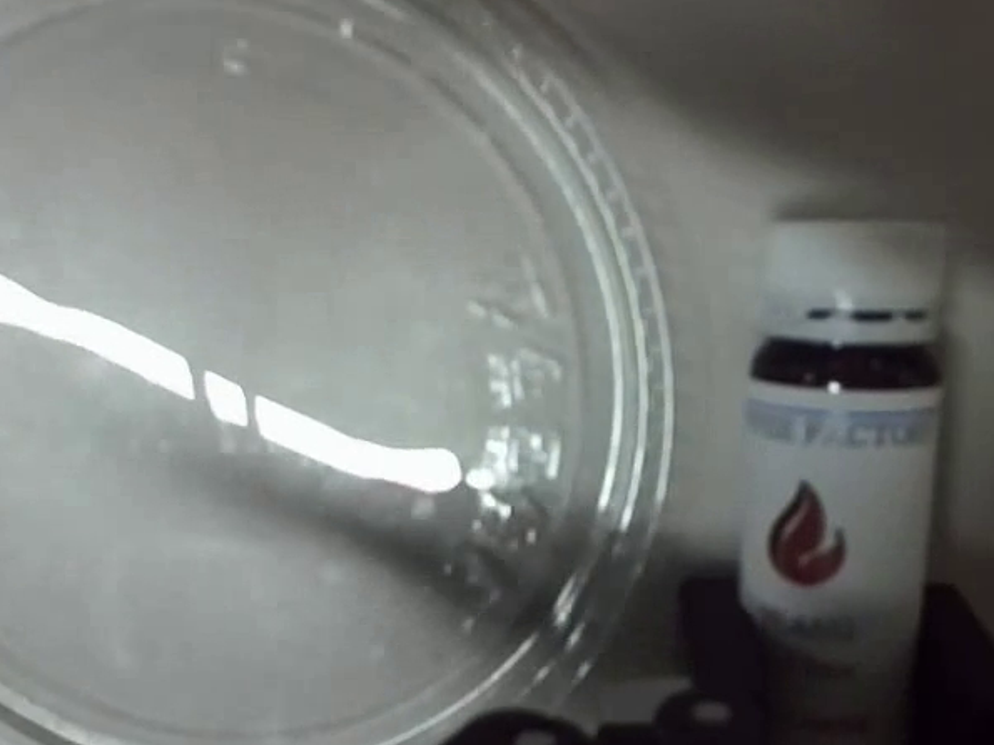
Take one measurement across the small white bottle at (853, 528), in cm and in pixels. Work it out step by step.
Physical size ≈ 2.5 cm
Endpoints: (740, 520), (935, 534)
Apparent size = √((935 − 740)² + (534 − 520)²) = 196 px
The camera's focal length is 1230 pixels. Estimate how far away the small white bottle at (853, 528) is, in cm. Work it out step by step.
Distance from the camera = focal length × physical size / apparent size = 1230 × 2.5 / 196 = 15.7 cm
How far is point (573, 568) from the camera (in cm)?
17.3
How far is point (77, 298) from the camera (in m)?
0.162
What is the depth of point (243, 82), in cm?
15.6
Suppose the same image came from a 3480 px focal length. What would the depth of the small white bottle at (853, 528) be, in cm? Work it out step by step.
Distance from the camera = focal length × physical size / apparent size = 3480 × 2.5 / 196 = 44.4 cm
